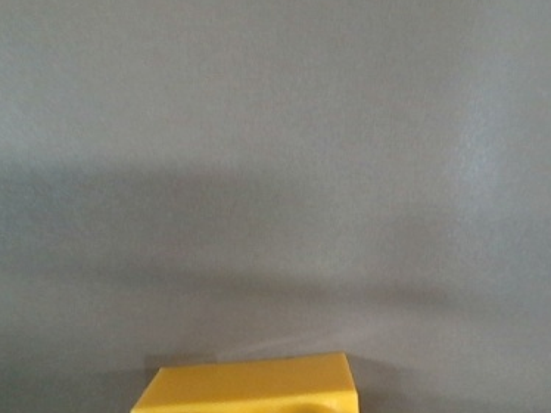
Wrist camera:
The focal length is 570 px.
Camera-to-point x=395, y=68 range? 18.6 centimetres
Please verify whether the lens is less than 30 centimetres from the block at x=243, y=394. Answer none if you can't see it. yep
What depth would a depth sensor at the camera report for point x=24, y=149? 18.8 centimetres
